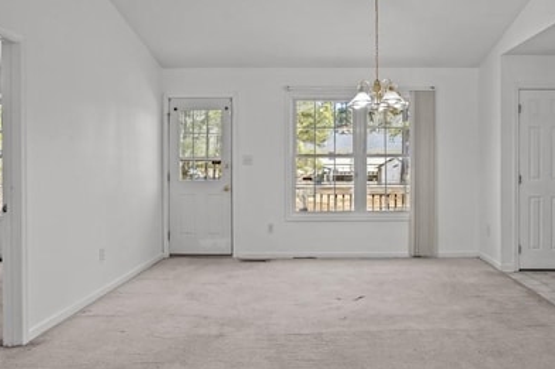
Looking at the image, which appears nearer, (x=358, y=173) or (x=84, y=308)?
(x=84, y=308)

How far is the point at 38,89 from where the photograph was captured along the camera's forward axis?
4.02 m

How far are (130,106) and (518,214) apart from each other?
4322 millimetres

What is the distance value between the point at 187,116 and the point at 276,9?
224 centimetres

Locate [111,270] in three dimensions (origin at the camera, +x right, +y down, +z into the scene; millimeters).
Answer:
(-1551, 804, 5375)

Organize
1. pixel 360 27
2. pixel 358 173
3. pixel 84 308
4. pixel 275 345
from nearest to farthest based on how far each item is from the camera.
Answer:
1. pixel 275 345
2. pixel 84 308
3. pixel 360 27
4. pixel 358 173

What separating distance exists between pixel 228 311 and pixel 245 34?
2994 mm

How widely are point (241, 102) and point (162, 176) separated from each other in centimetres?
135

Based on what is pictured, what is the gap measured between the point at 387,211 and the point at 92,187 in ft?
11.6

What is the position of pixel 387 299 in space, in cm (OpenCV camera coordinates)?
(96, 100, 480)

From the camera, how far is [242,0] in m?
5.20

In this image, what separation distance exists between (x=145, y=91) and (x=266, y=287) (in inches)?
106

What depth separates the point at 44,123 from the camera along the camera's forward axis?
162 inches

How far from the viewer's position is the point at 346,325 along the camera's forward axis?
4.06 metres

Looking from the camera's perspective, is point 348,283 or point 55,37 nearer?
point 55,37

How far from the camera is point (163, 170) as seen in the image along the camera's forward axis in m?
7.02

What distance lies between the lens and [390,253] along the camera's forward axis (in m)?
6.81

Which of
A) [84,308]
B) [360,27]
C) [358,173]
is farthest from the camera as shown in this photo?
[358,173]

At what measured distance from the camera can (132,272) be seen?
5.92m

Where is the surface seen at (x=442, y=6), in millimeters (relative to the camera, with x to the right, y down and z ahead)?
(1577, -1705, 5080)

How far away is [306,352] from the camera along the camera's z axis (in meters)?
3.53

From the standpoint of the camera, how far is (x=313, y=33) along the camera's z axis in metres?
5.82

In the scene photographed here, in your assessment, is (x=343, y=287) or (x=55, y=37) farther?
(x=343, y=287)
